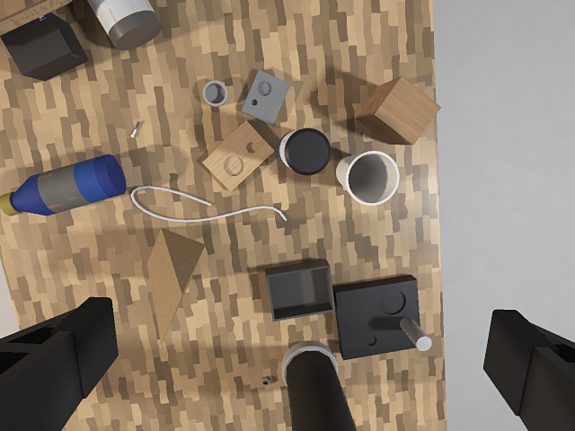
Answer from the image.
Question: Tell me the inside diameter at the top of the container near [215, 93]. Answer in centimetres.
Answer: 2.7

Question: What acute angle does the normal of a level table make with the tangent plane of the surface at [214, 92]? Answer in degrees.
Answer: 89

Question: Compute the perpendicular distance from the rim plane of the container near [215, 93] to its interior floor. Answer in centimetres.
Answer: 1.2

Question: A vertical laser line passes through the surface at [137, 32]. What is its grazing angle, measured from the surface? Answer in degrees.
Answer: 0

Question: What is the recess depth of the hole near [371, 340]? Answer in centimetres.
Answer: 0.3

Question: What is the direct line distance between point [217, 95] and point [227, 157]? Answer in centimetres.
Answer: 8.6

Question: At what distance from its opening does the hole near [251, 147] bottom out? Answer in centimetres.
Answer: 0.4

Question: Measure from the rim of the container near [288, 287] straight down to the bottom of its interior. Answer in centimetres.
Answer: 2.7

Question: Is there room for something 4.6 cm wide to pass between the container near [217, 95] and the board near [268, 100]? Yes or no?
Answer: No.

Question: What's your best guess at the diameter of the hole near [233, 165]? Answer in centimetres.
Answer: 2.9

